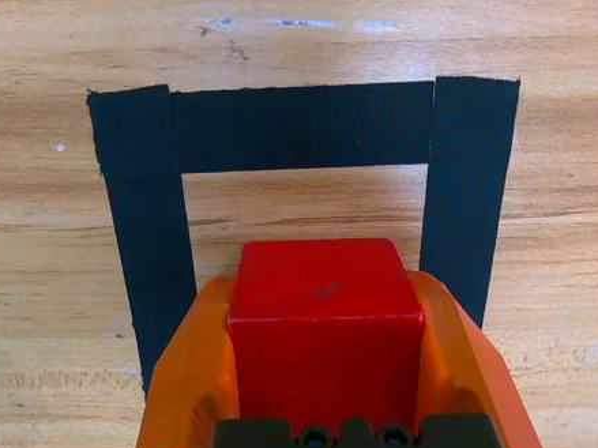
> How far does the surface at x=183, y=56 lie from the point of view of this shot?
1) 210 millimeters
2) 77 millimeters
3) 47 millimeters
4) 127 millimeters
4) 127 millimeters
> Which object has the greater depth, the surface at x=309, y=149 or the red cube located at x=320, y=328?
1) the surface at x=309, y=149
2) the red cube located at x=320, y=328
1) the surface at x=309, y=149
> Roughly how much farther back than the surface at x=192, y=372 is the surface at x=511, y=60?
1) 55 millimeters
2) 27 millimeters
2) 27 millimeters
> What's the depth of the surface at x=209, y=53 in this frame?
1) 86 millimeters
2) 127 millimeters
3) 39 millimeters
4) 58 millimeters
2) 127 millimeters
> Tell me how far into the scene the surface at x=316, y=195 sits, measured from the camera.
1) 315 millimeters
2) 93 millimeters
3) 210 millimeters
4) 140 millimeters
4) 140 millimeters
